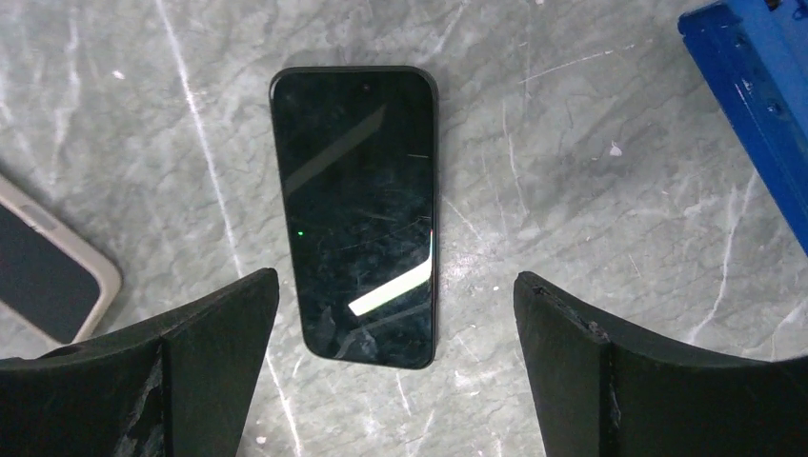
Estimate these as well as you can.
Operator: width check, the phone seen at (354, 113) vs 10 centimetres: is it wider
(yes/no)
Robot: no
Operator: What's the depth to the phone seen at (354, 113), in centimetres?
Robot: 16.8 centimetres
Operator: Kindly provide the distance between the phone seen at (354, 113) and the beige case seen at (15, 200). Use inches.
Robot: 7.7 inches
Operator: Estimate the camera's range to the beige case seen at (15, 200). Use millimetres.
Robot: 218 millimetres
